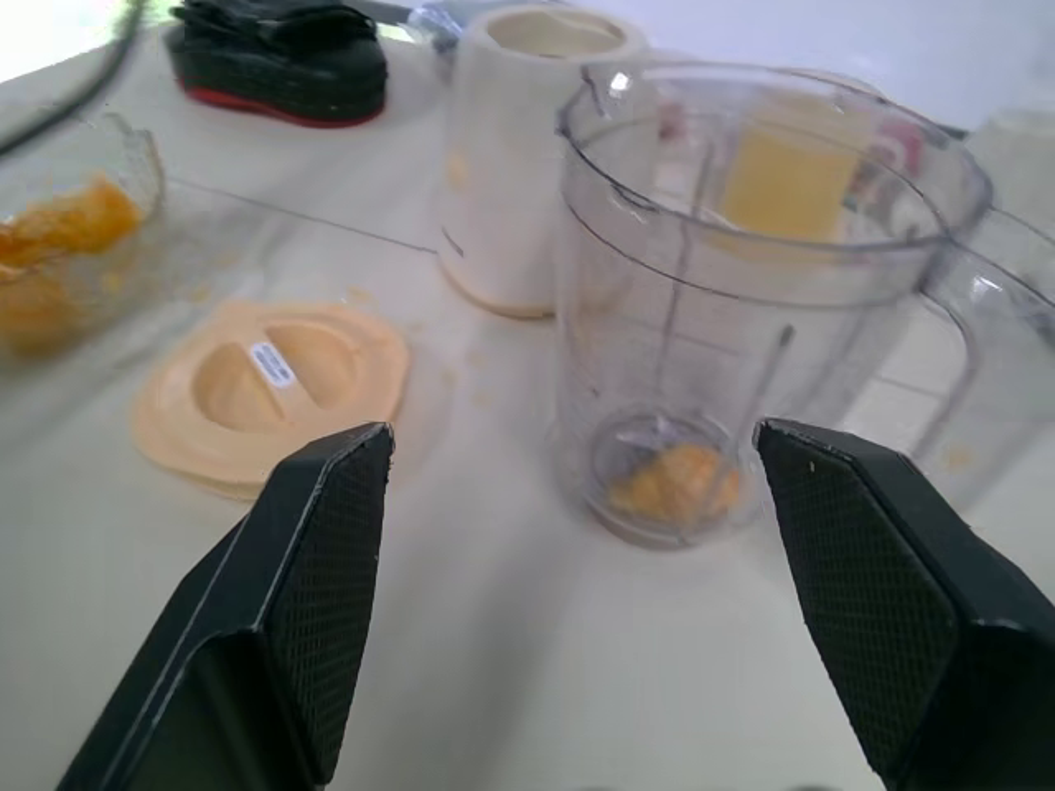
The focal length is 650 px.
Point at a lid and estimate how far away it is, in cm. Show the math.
Location: (272, 378)
Edge pixels: (145, 454), (380, 320)
Size in the image = sqrt((380 - 145)**2 + (454 - 320)**2) = 271 px
Real size ~ 13.9 cm
Distance from the camera = focal length * real size / size in the image = 650 * 13.9 / 271 = 33.3 cm
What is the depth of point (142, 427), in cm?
31.0
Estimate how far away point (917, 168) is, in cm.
21.5
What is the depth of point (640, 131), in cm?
25.8
